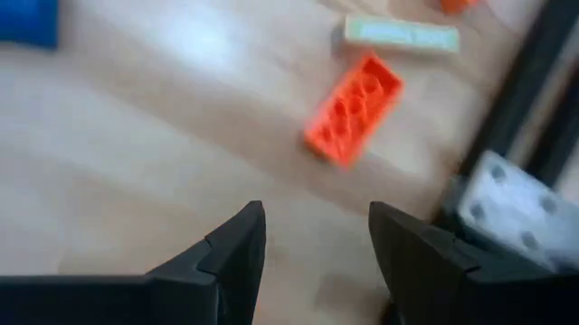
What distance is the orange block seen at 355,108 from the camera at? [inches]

7.2 in

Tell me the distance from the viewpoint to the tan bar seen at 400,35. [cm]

18.7 cm

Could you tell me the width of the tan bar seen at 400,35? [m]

0.019 m

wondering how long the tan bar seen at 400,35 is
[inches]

3.1 in

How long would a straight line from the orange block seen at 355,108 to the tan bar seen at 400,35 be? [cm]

5.7 cm

